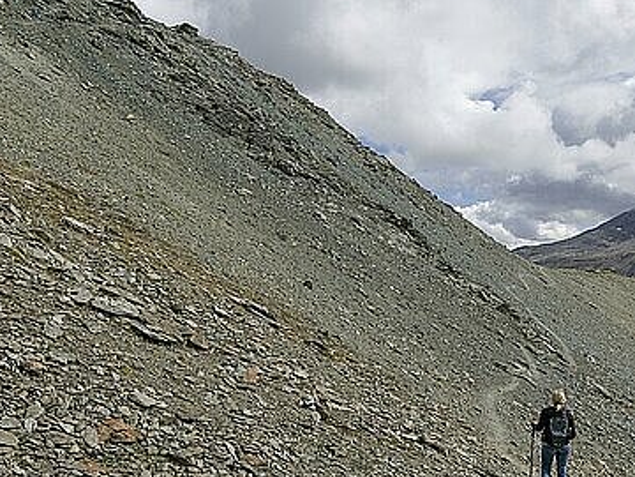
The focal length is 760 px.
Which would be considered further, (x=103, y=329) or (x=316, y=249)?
(x=316, y=249)

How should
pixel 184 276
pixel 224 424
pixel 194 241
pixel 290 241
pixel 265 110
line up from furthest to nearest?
pixel 265 110 > pixel 290 241 > pixel 194 241 > pixel 184 276 > pixel 224 424

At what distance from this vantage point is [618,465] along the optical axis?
20853 mm

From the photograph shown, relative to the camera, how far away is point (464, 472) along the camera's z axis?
1562 centimetres

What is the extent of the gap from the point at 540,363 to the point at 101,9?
82.4 ft

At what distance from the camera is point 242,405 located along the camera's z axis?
13683 mm

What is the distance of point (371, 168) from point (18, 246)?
2362 centimetres

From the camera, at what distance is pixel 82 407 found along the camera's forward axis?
11596mm

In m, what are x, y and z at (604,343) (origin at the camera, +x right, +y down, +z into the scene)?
(11.51, 4.26, 31.31)

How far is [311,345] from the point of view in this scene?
59.0 feet

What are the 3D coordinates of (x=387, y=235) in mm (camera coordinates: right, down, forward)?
(2673, -91, 29620)

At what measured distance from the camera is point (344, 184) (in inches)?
1241

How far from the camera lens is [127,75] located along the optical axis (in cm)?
3211

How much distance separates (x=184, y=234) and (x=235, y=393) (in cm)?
838

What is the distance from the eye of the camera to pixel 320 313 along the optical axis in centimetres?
2089

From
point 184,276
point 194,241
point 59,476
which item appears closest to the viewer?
point 59,476

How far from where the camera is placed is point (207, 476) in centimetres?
1145

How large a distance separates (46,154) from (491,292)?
16.8 metres

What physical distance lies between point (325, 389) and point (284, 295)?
536 cm

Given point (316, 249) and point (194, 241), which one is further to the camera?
point (316, 249)

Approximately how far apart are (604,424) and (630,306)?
21524 millimetres

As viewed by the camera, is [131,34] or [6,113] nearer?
[6,113]

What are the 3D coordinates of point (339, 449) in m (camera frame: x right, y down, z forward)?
(0.40, 3.89, 13.86)
